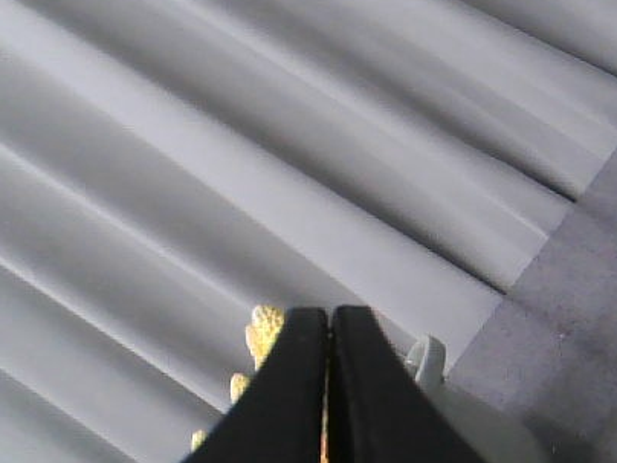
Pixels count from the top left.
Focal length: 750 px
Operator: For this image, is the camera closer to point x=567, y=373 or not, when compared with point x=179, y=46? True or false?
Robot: true
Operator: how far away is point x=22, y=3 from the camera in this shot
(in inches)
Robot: 32.0
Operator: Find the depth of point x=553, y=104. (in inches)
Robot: 29.4
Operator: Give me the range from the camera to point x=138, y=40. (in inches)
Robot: 32.0
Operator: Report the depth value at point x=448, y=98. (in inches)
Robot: 30.6
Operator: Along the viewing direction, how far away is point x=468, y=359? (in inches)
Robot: 32.0
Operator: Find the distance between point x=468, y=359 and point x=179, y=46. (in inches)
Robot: 18.1
